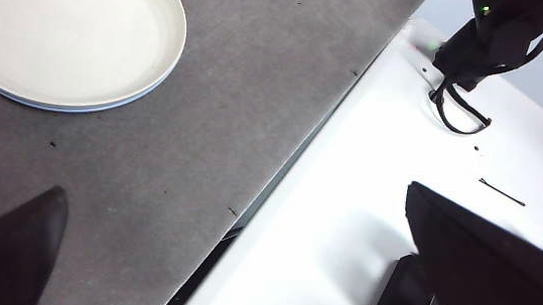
The white plate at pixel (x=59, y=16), relative to the gripper: left side or right side?
=> Left
Would the white plate remain out ahead of the end effector after it moves 40 centimeters forward? True or false?
=> False
